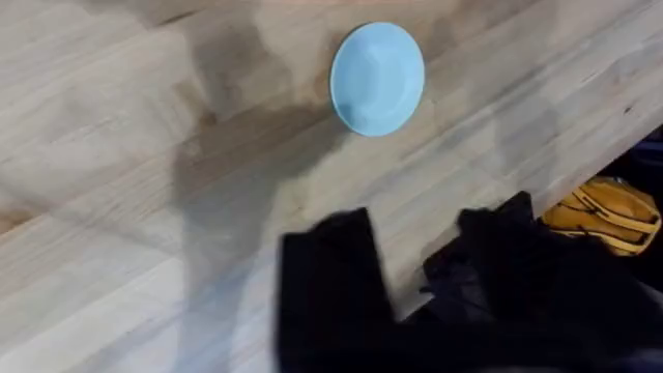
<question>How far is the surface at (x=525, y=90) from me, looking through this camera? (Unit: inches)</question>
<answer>roughly 19.8 in</answer>
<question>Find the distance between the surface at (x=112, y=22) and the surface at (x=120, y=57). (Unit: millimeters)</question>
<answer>roughly 26 mm</answer>
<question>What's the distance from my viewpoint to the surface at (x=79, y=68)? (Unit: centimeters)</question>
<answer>roughly 28.8 cm</answer>
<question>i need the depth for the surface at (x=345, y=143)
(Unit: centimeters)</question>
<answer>roughly 40.7 cm</answer>
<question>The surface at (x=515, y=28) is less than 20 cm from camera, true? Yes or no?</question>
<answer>no</answer>
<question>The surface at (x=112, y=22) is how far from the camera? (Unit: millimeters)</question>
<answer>roughly 288 mm</answer>
